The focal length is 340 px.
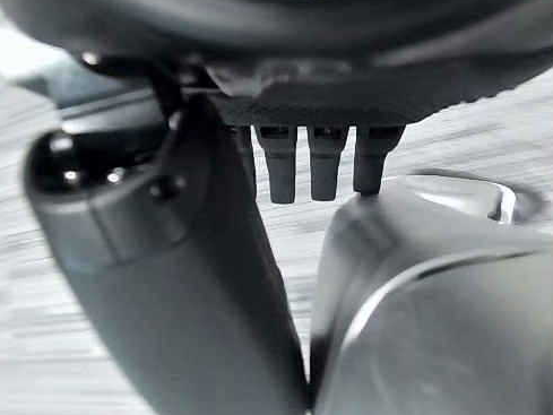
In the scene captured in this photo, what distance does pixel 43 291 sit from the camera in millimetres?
860

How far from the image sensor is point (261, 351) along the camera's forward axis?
73 mm

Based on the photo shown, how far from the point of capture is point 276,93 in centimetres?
6.2

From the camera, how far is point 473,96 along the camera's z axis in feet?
0.222

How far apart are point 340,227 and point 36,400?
1070 mm

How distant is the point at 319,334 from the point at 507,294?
0.044m

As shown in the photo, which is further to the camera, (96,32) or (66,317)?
(66,317)

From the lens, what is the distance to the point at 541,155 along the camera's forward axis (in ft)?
1.703

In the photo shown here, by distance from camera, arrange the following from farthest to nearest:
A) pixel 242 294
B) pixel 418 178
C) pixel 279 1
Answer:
1. pixel 418 178
2. pixel 242 294
3. pixel 279 1

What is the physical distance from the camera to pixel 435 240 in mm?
84

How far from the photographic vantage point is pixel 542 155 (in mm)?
518

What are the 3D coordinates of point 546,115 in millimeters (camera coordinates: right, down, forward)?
(421, -143, 517)

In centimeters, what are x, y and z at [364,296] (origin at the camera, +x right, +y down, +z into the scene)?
(2.0, 2.0, 7.7)

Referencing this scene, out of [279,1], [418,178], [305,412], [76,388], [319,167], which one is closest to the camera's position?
[279,1]

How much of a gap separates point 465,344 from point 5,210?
1130mm

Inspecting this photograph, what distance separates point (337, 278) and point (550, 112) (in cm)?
60.9

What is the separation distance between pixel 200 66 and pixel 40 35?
0.024 metres

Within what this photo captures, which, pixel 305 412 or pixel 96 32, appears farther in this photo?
pixel 305 412

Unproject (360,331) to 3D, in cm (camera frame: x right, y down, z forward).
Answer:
(1.8, 2.7, 7.3)

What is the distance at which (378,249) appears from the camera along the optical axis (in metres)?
0.091

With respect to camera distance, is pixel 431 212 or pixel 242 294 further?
pixel 431 212

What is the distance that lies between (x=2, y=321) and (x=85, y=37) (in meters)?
1.151

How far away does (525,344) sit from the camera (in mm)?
55
